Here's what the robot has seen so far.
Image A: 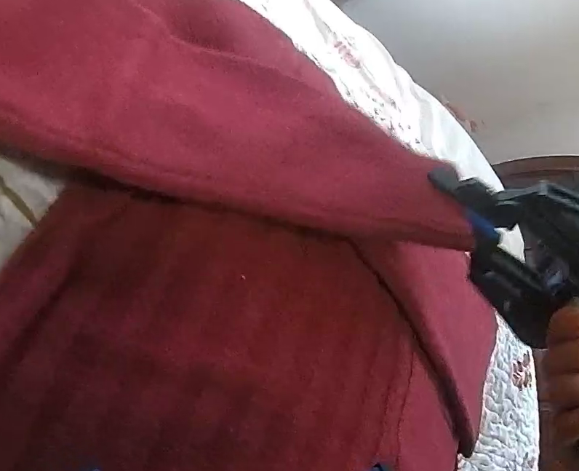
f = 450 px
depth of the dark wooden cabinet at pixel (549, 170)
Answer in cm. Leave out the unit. 153.9
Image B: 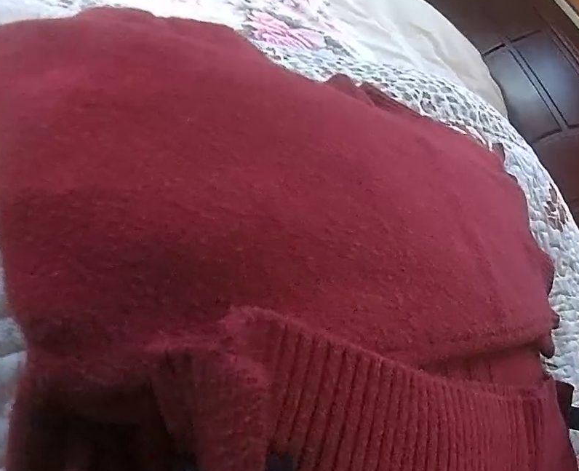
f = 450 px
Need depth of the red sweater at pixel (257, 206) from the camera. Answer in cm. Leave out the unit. 14.7
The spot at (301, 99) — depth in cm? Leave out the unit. 19.4
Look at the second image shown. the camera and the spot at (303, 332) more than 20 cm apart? No
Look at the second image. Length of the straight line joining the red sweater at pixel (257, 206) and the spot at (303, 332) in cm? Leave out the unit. 4.3
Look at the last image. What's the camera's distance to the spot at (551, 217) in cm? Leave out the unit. 56.4
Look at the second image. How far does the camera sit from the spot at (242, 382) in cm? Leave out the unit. 10.4
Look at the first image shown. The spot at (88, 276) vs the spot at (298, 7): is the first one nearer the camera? Yes
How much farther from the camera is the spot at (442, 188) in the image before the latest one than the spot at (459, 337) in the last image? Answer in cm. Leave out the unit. 8.7
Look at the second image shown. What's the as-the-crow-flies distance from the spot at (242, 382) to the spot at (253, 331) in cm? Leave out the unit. 2.3
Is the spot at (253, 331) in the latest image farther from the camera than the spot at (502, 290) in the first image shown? No
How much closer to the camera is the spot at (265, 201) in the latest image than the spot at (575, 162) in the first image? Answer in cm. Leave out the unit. 136.1
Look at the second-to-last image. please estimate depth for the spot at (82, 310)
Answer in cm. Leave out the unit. 22.8
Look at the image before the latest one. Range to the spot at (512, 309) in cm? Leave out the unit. 28.6
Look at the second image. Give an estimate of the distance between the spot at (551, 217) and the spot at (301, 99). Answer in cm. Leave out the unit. 52.2
